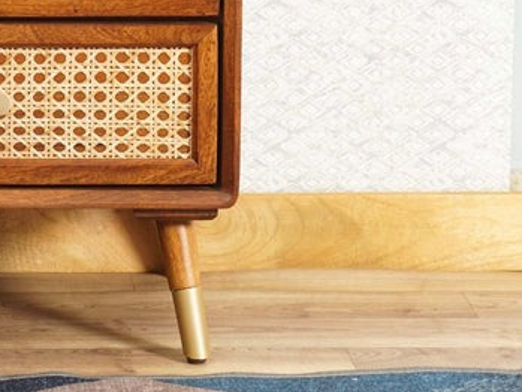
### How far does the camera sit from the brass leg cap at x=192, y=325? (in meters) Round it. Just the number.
2.3

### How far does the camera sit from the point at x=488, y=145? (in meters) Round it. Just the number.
2.6

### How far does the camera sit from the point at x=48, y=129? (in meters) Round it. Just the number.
2.3

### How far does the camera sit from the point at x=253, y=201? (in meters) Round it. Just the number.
2.6

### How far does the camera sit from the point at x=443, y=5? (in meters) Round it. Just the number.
2.6

